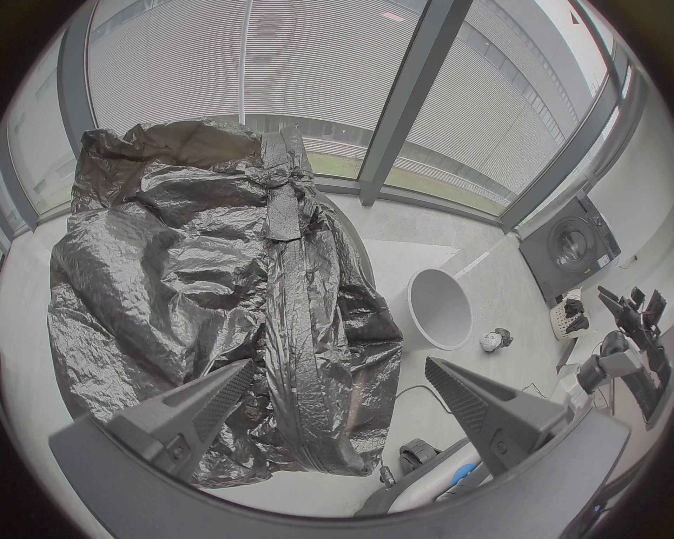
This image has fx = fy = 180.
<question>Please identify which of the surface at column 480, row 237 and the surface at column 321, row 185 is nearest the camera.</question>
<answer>The surface at column 321, row 185.</answer>
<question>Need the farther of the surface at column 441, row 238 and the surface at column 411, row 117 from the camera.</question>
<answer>The surface at column 441, row 238.</answer>
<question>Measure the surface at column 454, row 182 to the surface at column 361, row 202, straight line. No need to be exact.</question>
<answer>68 centimetres.</answer>
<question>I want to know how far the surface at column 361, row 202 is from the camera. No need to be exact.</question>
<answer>93 centimetres.</answer>
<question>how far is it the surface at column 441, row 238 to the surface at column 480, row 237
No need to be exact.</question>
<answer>47 centimetres.</answer>
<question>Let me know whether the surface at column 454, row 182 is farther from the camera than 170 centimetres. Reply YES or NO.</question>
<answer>NO.</answer>
